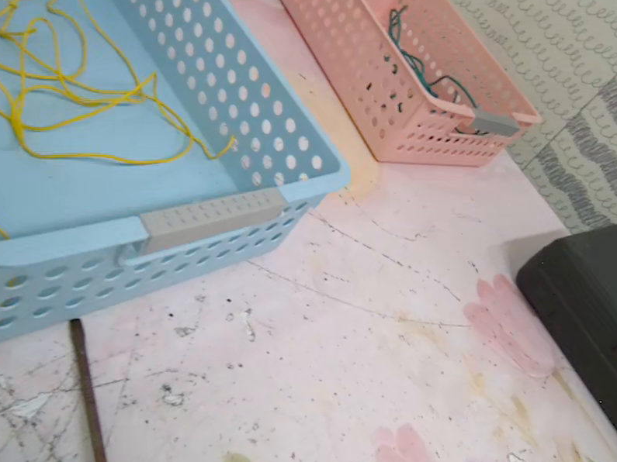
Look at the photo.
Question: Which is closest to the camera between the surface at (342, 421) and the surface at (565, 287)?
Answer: surface at (342, 421)

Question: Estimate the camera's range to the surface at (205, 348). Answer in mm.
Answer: 292

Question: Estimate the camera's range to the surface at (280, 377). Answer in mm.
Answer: 305

